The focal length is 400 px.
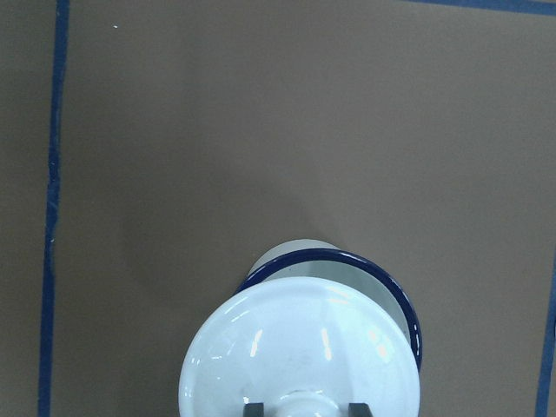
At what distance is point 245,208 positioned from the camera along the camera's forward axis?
0.308 metres

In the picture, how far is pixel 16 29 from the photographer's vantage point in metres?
0.298

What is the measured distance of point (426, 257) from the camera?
312 millimetres

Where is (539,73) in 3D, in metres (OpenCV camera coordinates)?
(0.198, -0.105, 0.306)

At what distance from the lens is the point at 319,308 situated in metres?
0.167

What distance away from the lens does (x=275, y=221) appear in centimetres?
30.9

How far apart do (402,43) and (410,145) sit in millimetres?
76

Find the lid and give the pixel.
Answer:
(300, 347)

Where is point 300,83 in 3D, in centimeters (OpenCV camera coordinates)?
(1.6, -9.6, 30.4)

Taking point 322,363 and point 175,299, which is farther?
point 175,299

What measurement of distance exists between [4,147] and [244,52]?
194mm

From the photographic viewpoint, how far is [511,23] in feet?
0.995

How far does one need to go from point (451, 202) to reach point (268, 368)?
212 mm

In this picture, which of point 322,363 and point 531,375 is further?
point 531,375

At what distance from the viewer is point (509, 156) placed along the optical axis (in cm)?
30.9

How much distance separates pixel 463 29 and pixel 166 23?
0.222 meters

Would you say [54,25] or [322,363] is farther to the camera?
[54,25]

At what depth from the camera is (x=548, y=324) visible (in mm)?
316
